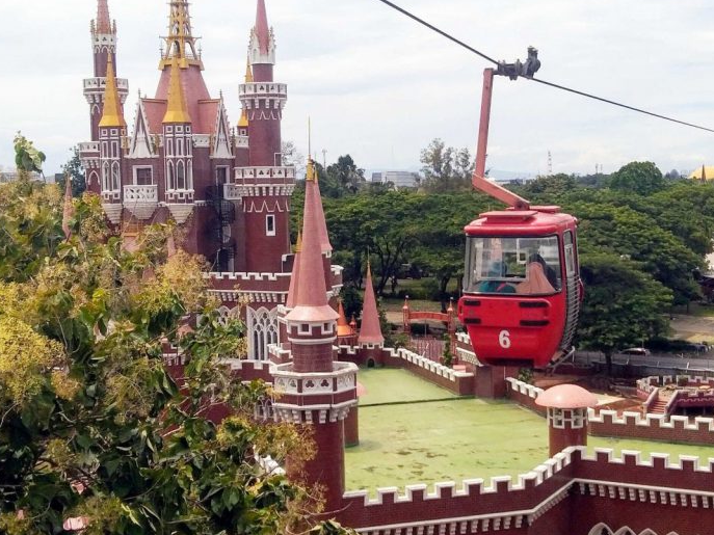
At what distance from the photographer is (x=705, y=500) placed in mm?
23342

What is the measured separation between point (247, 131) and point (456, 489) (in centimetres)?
2559

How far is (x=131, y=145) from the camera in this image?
42.5 metres

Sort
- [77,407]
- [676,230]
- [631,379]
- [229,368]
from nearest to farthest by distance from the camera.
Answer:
1. [77,407]
2. [229,368]
3. [631,379]
4. [676,230]

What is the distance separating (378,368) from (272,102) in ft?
40.2

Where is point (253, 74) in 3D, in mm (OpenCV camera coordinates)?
(-4292, -8019, 42857)

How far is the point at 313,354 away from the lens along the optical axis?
22196mm

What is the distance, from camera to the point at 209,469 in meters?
12.9

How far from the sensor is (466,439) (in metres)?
27.1

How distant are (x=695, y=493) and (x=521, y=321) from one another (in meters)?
7.58

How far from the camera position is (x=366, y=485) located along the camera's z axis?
927 inches

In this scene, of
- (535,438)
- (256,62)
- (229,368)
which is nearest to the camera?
(229,368)

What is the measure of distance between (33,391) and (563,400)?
15782 mm

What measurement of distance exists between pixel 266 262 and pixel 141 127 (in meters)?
7.46

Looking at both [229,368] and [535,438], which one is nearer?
[229,368]

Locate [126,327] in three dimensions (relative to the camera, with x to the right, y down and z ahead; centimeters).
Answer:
(-279, 73, 1254)

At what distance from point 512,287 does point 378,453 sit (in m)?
8.43

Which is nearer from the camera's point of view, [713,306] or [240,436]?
[240,436]

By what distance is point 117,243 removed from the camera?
14.3m

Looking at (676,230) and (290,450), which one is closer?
(290,450)

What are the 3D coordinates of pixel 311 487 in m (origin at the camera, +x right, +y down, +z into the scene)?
(-0.94, 4.56, 21.14)

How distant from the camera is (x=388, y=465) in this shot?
2491cm

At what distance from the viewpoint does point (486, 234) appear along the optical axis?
19.3 m
